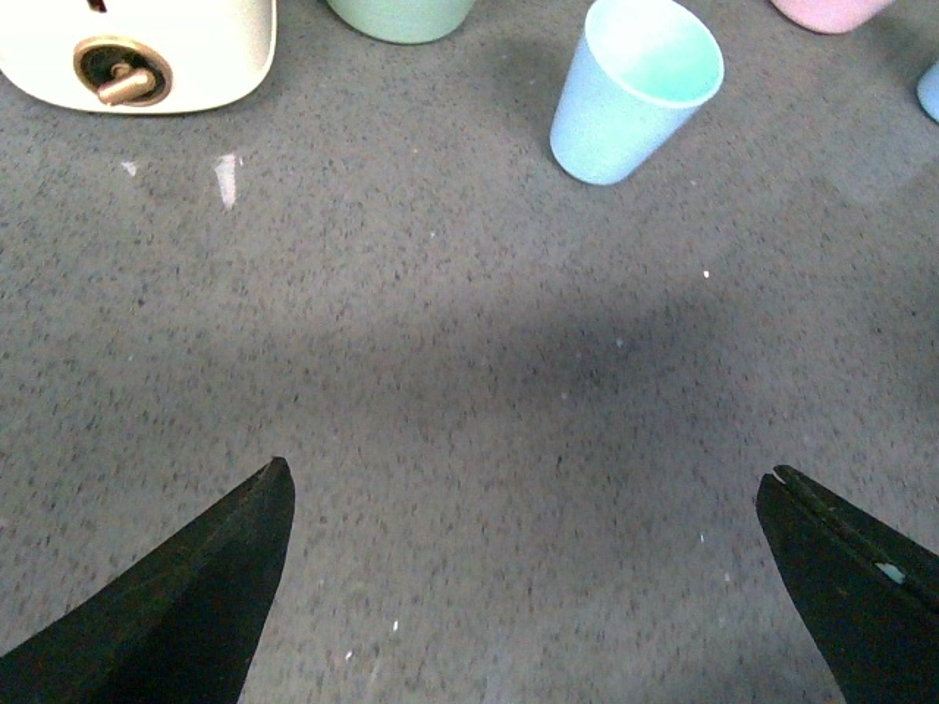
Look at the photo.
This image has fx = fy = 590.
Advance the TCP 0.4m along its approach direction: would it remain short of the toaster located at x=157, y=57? No
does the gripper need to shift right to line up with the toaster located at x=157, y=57 No
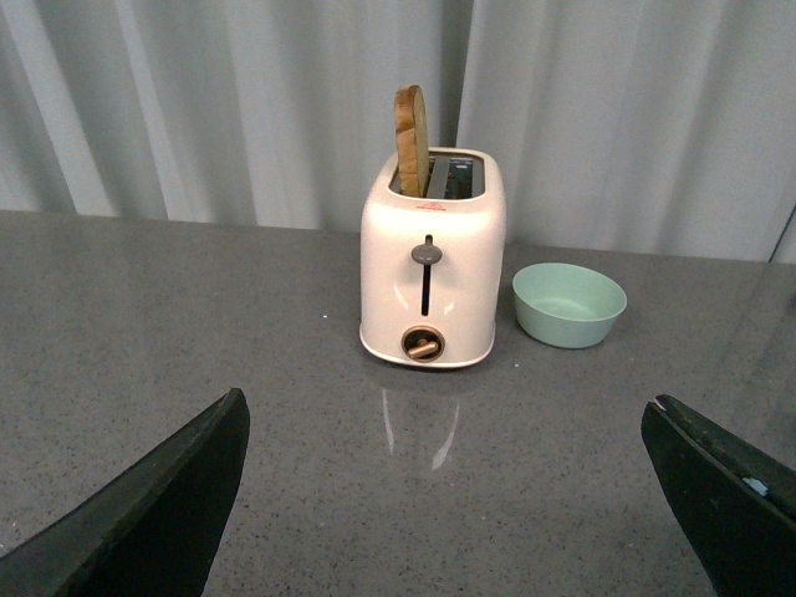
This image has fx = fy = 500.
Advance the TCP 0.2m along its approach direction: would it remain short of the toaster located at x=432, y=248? Yes
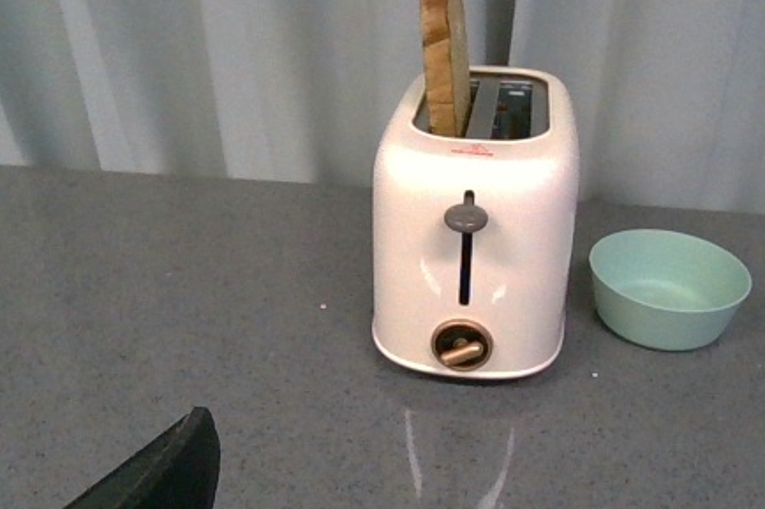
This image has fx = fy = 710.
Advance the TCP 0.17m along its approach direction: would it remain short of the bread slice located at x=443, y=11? Yes
